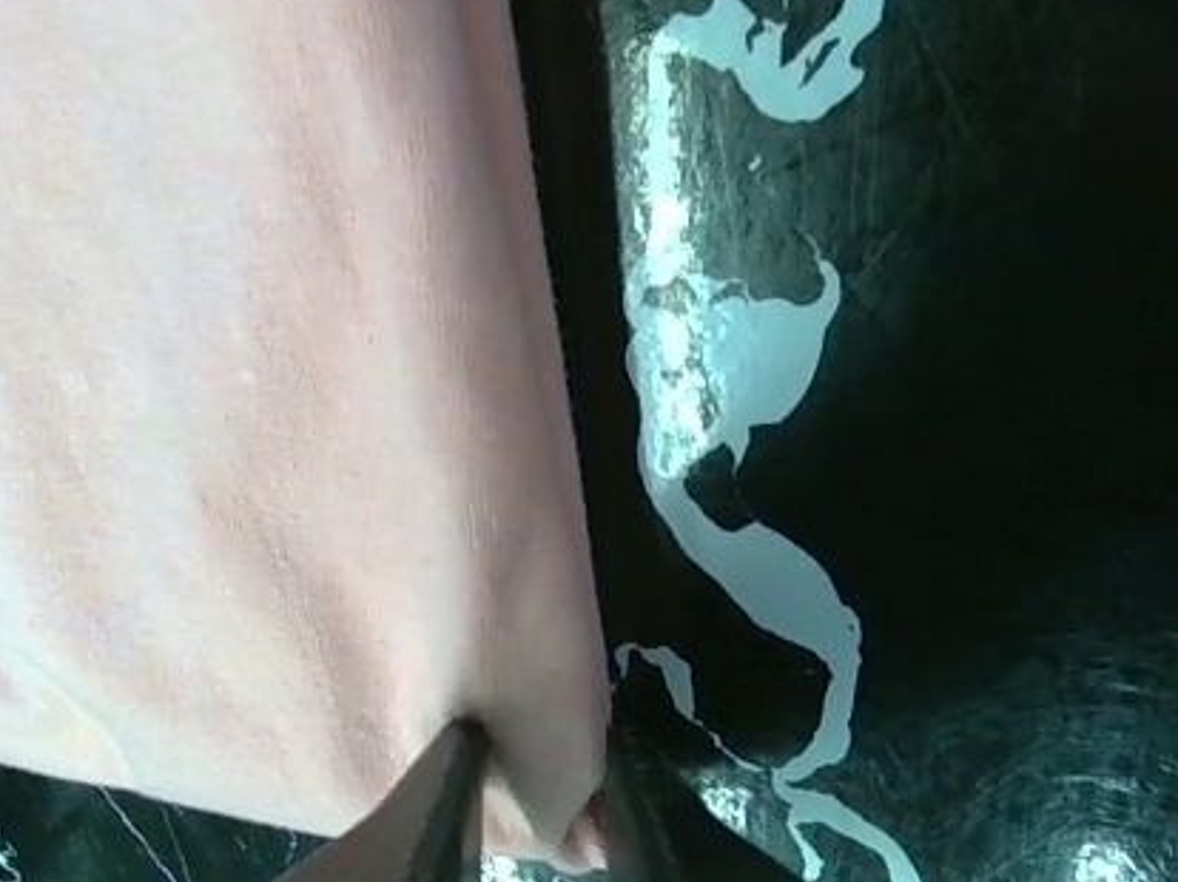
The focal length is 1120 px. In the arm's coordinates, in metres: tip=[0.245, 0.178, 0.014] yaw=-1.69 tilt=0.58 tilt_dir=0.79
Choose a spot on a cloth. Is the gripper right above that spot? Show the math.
Cloth: pixel (98, 374)
Going straight down, the gripper lands at: (541, 751)
Offset right in the image ≈ -0.063 m
Offset up in the image ≈ 0.046 m
Image right, in the arm's axes = (cos(yaw), sin(yaw)) = (cos(-1.69), sin(-1.69)) = (-0.119, -0.993)
Image up, in the arm's axes = (-sin(yaw), cos(yaw)) = (0.993, -0.119)
Move = offset right × image right + offset up × image up = -0.063 × (-0.119, -0.993) + 0.046 × (0.993, -0.119) = (0.053, 0.057) m
Target = tip + move = (0.245, 0.178) + (0.053, 0.057) = (0.298, 0.235) m
Distance to move = √(0.053² + 0.057²) = 0.078 m
Lined up (within 0.02 m)? 0.078 ≥ 0.02, so no
